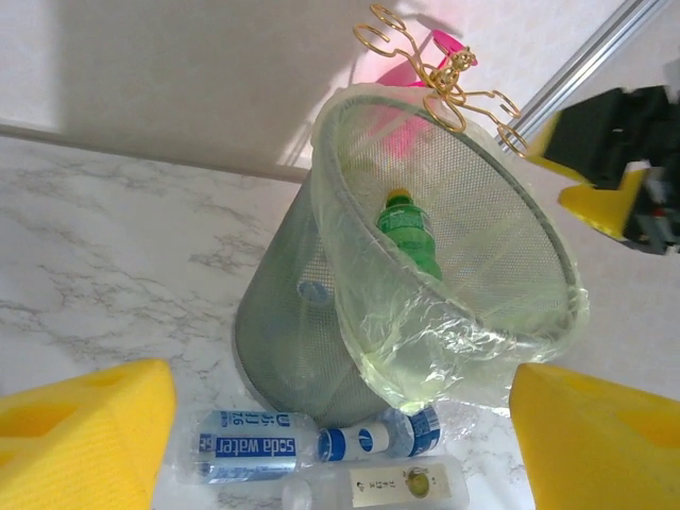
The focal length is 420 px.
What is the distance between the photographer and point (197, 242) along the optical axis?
1.769 ft

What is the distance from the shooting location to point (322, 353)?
36.1 cm

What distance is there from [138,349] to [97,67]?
0.33 m

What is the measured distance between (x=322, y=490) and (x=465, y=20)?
0.62 meters

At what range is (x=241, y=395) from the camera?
0.45m

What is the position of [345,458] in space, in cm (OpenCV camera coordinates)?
(0.7, 21.1, 42.5)

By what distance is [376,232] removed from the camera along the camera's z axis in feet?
0.85

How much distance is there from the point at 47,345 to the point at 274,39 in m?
0.43

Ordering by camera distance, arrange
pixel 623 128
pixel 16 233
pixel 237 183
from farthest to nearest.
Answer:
pixel 237 183 > pixel 16 233 > pixel 623 128

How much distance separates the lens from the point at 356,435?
0.45 m

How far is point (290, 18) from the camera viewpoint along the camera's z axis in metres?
0.50

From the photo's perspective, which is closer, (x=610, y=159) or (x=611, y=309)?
(x=610, y=159)

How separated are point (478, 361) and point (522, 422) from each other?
0.18 m

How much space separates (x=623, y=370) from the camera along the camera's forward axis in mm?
665

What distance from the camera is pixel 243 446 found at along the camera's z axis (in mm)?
365

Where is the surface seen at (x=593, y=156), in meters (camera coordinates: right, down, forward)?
(0.159, -0.060, 0.257)

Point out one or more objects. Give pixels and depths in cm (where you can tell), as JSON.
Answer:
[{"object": "clear bottle", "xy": [388, 487]}, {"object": "soda water bottle", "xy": [239, 446]}, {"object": "blue-and-white labelled bottle", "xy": [377, 436], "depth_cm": 45.3}]

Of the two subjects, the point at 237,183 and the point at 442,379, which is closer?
the point at 442,379
